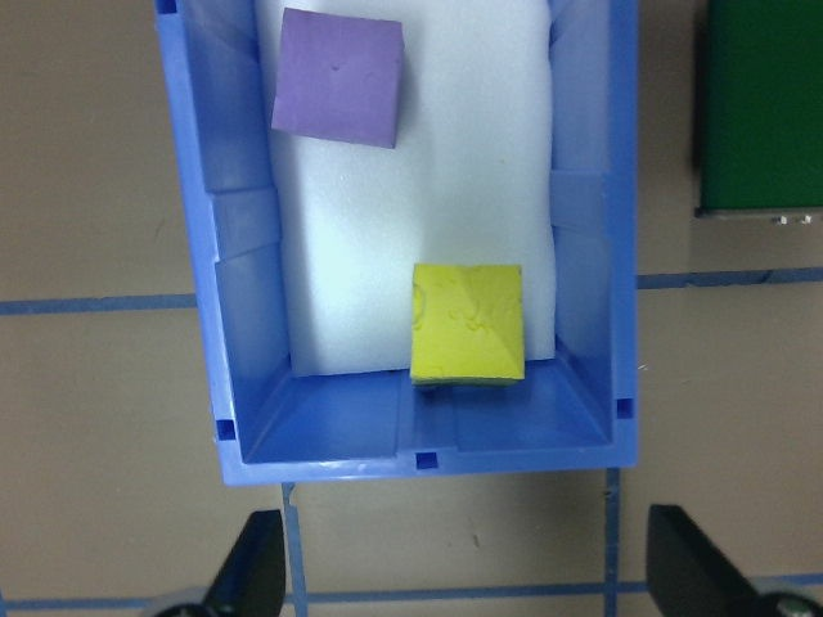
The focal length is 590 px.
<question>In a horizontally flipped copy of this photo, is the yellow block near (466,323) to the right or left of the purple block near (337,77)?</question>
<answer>left</answer>
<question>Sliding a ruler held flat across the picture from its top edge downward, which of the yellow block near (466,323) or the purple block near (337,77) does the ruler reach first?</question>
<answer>the purple block</answer>
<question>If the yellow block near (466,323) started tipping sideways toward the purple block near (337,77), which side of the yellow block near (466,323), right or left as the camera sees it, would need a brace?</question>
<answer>left</answer>
